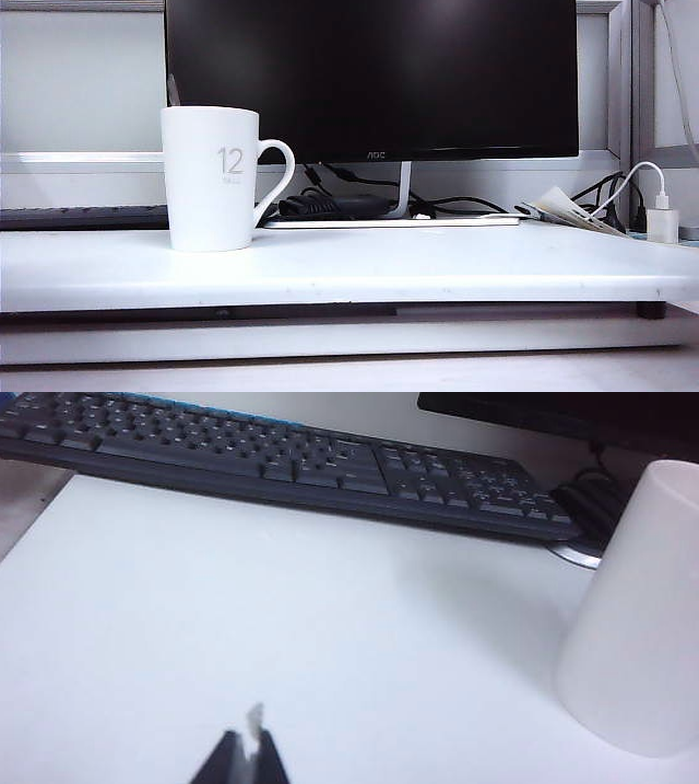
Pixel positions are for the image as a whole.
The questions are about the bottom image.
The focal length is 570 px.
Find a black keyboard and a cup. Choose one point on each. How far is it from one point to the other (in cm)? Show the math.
Black keyboard: pixel (259, 451), depth ≈ 42.8 cm
Cup: pixel (638, 610), depth ≈ 24.9 cm
Gap in the image plane ≈ 20.0 cm
Depth gap = 42.8 − 24.9 = 17.9 cm
Total distance = √(gap in the image plane² + depth gap²) = √(20.0² + 17.9²) = 26.8 cm
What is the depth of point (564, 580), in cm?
40.5
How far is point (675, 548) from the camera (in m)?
0.231
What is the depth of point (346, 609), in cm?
32.2
